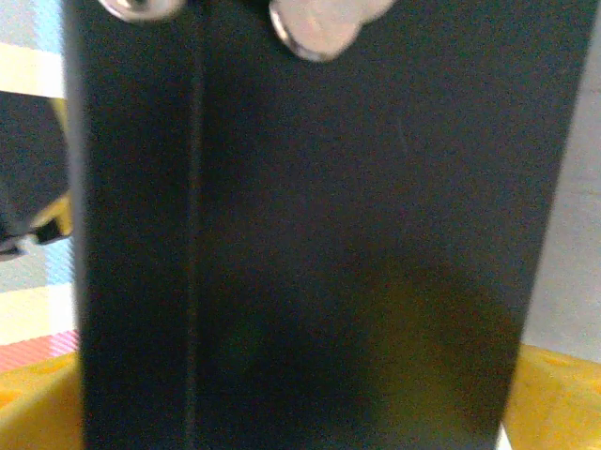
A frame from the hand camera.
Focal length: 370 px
Input: Camera distance of the spot at pixel [285, 382]? Round it. Answer in a sentence.
Output: From the lens, the spot at pixel [285, 382] is about 7 centimetres away.
Input: What's the depth of the black wall seen at [310, 235] in this frame? Round it. Answer in a sentence.
Output: The camera's distance to the black wall seen at [310, 235] comes out to 6 centimetres.
Input: I want to know how far the spot at pixel [60, 185] is from the camera. Round it. Answer in a sentence.
Output: From the lens, the spot at pixel [60, 185] is about 16 centimetres away.
Input: Distance of the spot at pixel [223, 406] from the lens? Round it. Answer in a sentence.
Output: The camera's distance to the spot at pixel [223, 406] comes out to 6 centimetres.
Input: Estimate the true distance between the spot at pixel [545, 409] and the black wall seen at [310, 235]. Round it. Answer in a sentence.
Output: distance from the spot at pixel [545, 409] to the black wall seen at [310, 235] is roughly 6 centimetres
Input: What depth would a depth sensor at the camera report for the spot at pixel [45, 124]? Round it. Answer in a sentence.
Output: In camera coordinates, the spot at pixel [45, 124] has a depth of 16 centimetres.
Input: Guess how far the spot at pixel [444, 414] is from the lens. Round it. Answer in a sentence.
Output: Judging by eye, the spot at pixel [444, 414] is 8 centimetres from the camera.
